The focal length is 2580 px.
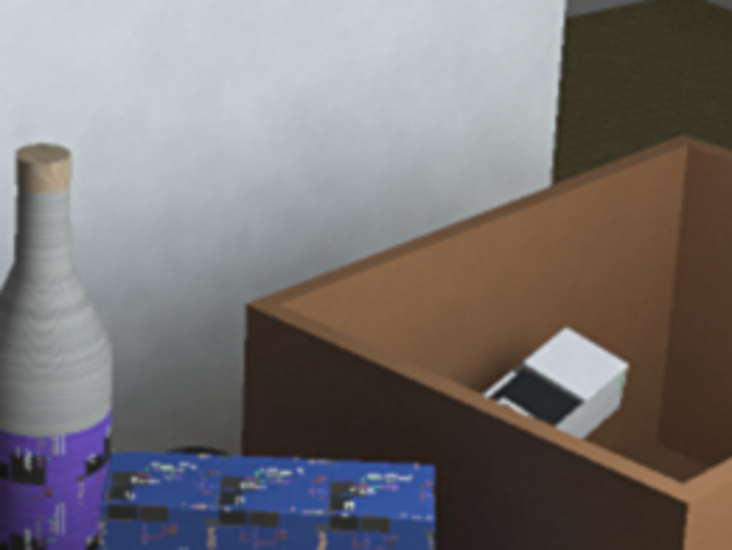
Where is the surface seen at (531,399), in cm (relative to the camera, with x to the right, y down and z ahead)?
(9.6, 7.2, 150.2)

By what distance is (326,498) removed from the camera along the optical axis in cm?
126.1

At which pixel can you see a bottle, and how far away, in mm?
(40,427), 1408 mm

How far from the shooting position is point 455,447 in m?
1.330

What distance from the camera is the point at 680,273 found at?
1.702 metres

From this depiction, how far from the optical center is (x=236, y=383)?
191.3cm

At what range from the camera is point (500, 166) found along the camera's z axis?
1989mm

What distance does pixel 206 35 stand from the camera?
1782mm

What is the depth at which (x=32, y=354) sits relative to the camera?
139.5cm

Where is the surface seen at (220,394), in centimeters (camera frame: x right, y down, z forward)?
(-10.8, 8.8, 190.8)

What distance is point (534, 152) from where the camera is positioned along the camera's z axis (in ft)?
6.577
